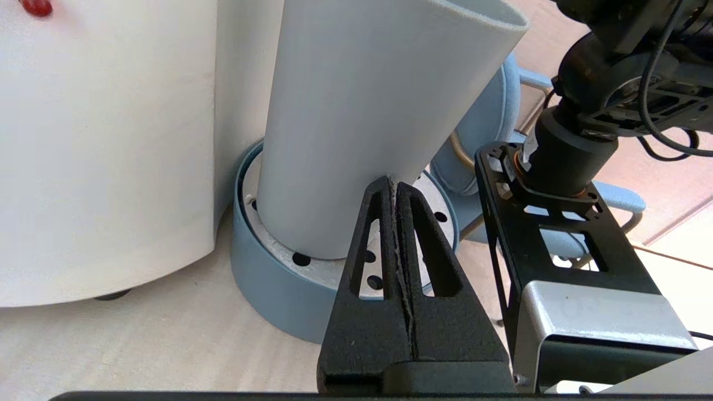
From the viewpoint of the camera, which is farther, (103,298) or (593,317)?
(593,317)

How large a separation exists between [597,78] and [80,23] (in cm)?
36.9

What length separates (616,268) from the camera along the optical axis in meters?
0.354

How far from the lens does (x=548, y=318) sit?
11.61 inches

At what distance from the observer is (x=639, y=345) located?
0.287 m

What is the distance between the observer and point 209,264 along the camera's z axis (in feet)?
0.644

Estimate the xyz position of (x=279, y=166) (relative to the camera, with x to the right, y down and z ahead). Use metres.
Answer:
(-0.028, -0.014, 0.133)

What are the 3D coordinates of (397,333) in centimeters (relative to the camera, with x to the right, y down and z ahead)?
(0.8, 2.7, 7.5)

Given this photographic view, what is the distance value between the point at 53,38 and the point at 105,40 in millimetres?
10

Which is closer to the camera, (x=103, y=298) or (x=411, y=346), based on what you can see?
(x=411, y=346)

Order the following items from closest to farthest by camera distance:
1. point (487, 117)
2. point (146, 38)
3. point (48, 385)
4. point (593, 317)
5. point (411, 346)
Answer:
point (411, 346) < point (146, 38) < point (48, 385) < point (593, 317) < point (487, 117)

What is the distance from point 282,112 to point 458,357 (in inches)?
3.56

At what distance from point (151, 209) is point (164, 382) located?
76 mm

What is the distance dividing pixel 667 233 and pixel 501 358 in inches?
96.85

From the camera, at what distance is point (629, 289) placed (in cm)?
33.4

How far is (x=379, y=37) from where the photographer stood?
3.55 inches

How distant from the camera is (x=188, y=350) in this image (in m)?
0.165

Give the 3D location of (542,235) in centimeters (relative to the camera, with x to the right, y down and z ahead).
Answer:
(20.1, 3.3, 39.3)

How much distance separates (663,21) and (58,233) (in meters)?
0.385

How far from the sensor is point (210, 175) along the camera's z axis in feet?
0.487

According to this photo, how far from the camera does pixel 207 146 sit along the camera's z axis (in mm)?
137

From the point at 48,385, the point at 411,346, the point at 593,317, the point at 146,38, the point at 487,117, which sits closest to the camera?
the point at 411,346
